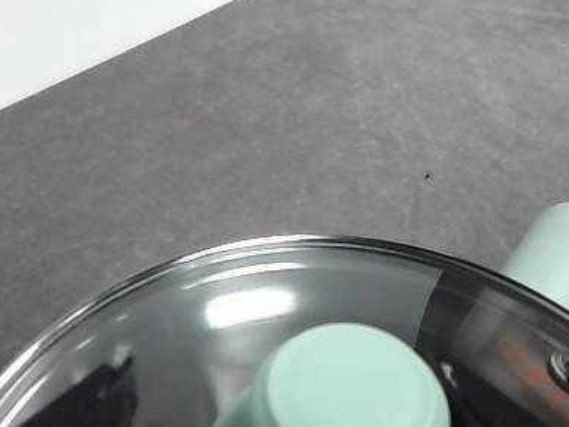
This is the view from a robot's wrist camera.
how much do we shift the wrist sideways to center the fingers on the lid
1.2cm left.
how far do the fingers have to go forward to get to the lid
Approximately 5.4cm.
